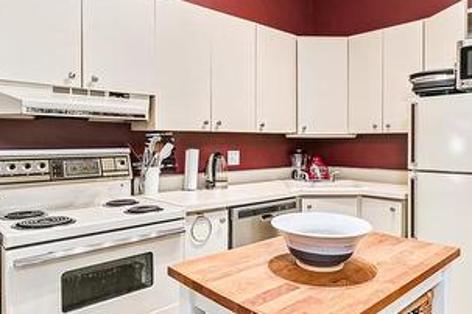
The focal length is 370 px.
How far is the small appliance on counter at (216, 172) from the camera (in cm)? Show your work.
Endpoints: (216, 152), (216, 188)
Actual span ≈ 27.1 cm
Apparent span = 188 − 152 = 36 px
Depth = focal length × actual span / apparent span = 370 × 27.1 / 36 = 278.5 cm
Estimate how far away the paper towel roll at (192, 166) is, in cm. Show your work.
Endpoints: (192, 148), (190, 190)
Actual span ≈ 30.7 cm
Apparent span = √((192 − 190)² + (190 − 148)²) = 42 px
Depth = focal length × actual span / apparent span = 370 × 30.7 / 42 = 270.5 cm
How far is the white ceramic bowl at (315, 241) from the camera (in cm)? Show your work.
Endpoints: (273, 227), (372, 227)
Actual span ≈ 27.8 cm
Apparent span = 372 − 273 = 99 px
Depth = focal length × actual span / apparent span = 370 × 27.8 / 99 = 103.9 cm
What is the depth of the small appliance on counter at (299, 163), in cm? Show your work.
Endpoints: (299, 147), (299, 179)
Actual span ≈ 30.8 cm
Apparent span = 179 − 147 = 32 px
Depth = focal length × actual span / apparent span = 370 × 30.8 / 32 = 356.1 cm
